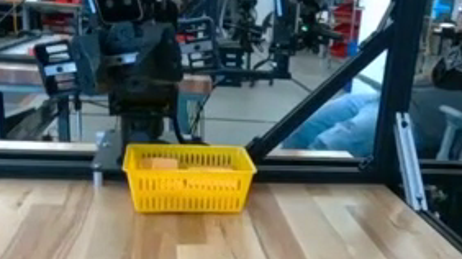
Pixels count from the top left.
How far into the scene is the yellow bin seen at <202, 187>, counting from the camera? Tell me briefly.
From the lens, the yellow bin seen at <202, 187> is about 627 mm away.
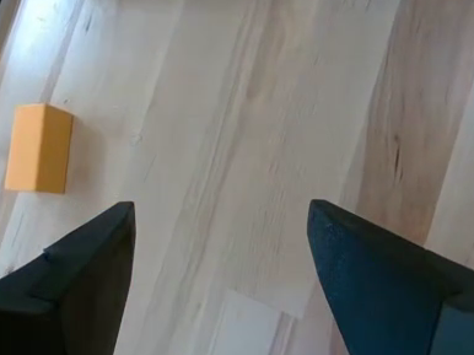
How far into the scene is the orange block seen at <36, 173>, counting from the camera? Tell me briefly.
From the lens, the orange block seen at <36, 173> is about 267 mm away.
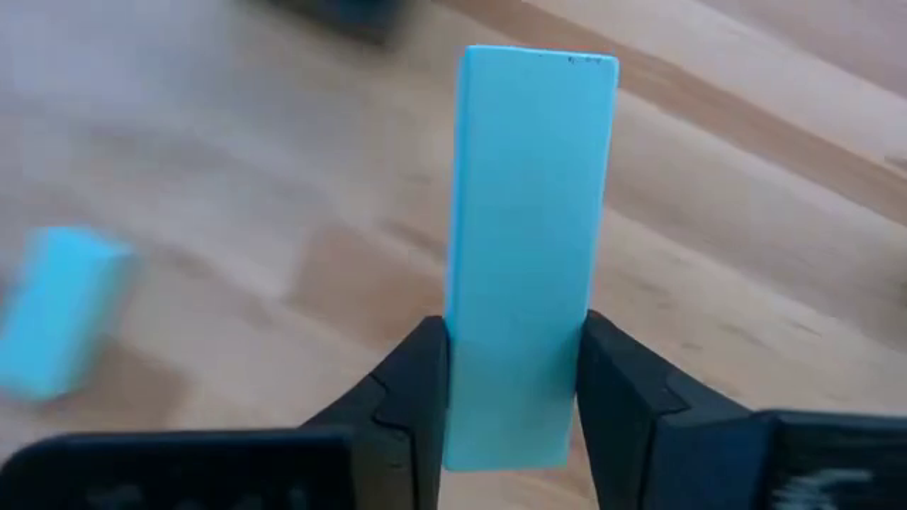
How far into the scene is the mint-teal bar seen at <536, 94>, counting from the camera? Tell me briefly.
From the lens, the mint-teal bar seen at <536, 94> is about 88 mm away.
